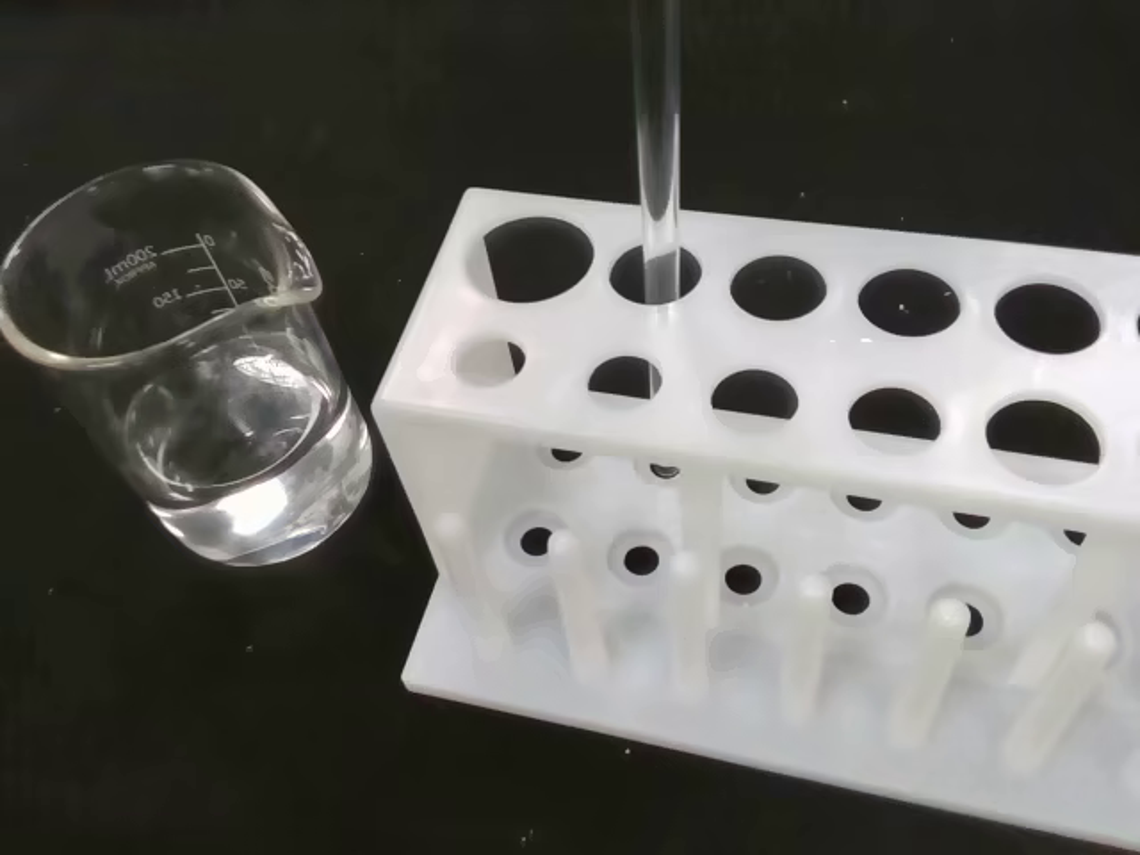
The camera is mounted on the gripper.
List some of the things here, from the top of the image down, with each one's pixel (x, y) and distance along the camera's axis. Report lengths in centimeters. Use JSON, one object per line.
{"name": "clear glass rod", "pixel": [645, 59], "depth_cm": 19.0}
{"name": "clear glass beaker", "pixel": [168, 307], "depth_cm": 30.9}
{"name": "white test tube rack", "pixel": [855, 508], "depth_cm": 30.3}

